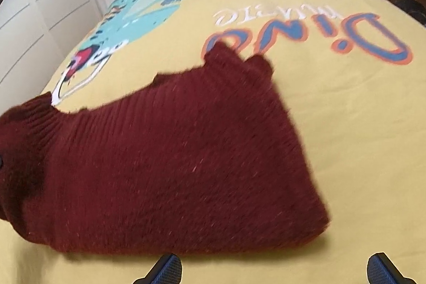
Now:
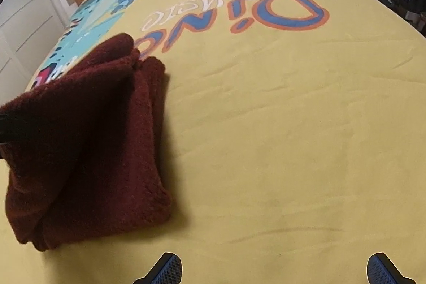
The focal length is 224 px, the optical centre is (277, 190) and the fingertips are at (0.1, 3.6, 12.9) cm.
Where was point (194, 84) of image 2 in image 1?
[314, 97]
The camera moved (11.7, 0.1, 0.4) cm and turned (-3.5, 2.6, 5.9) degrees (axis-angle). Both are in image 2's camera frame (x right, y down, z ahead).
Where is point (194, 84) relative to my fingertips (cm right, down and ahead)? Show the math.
In image 1: (314, 97)
Lens distortion: too large to triangulate
Depth ≈ 22.7 cm
Right of the camera ≈ -9.6 cm
Down from the camera ≈ -12.3 cm
From the fingertips = (right, down, depth) − fingertips = (-9.6, -12.3, 22.7) − (0.1, 3.6, 12.9) = (-9.7, -15.9, 9.8) cm
Is that point where the fingertips would close? no
